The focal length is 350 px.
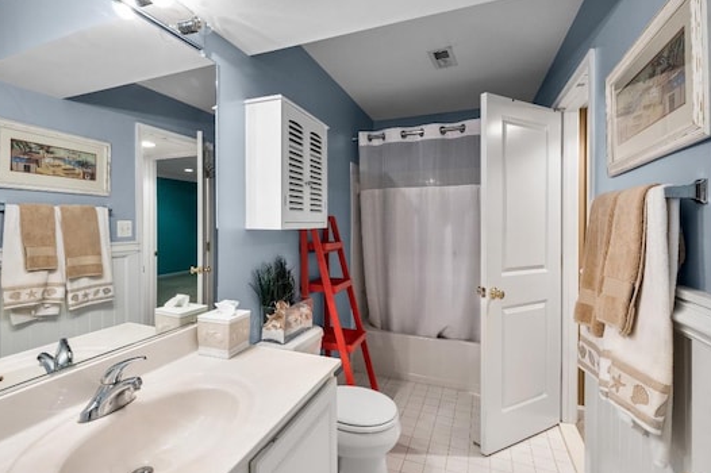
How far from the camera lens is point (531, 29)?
1.92 m

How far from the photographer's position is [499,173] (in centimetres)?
197

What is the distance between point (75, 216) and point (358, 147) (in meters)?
2.29

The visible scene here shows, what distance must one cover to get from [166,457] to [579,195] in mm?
2413

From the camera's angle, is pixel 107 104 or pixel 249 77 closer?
pixel 107 104

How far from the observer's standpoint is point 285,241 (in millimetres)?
1965

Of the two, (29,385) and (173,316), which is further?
(173,316)

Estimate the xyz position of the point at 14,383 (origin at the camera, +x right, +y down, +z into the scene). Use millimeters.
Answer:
(-819, 351, 784)

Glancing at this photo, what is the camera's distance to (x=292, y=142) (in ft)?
5.38

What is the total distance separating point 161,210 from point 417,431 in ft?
6.26

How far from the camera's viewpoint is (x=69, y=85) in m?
0.91

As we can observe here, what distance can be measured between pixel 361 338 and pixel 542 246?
1.22m

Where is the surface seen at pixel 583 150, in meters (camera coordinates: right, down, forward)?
(1.36, -0.52, 2.27)

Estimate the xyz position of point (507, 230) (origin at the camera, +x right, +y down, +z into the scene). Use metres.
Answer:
(0.82, -0.03, 2.01)

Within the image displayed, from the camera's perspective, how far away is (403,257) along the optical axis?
287 centimetres

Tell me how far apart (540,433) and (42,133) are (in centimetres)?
273

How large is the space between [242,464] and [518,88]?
2914mm

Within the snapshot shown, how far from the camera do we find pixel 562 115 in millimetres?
2216

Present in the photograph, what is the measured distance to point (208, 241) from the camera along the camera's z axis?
1.40m

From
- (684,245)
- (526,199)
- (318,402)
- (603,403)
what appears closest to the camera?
(684,245)

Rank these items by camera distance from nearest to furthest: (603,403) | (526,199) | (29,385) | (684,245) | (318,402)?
(29,385), (684,245), (318,402), (603,403), (526,199)

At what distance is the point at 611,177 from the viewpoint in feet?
4.52
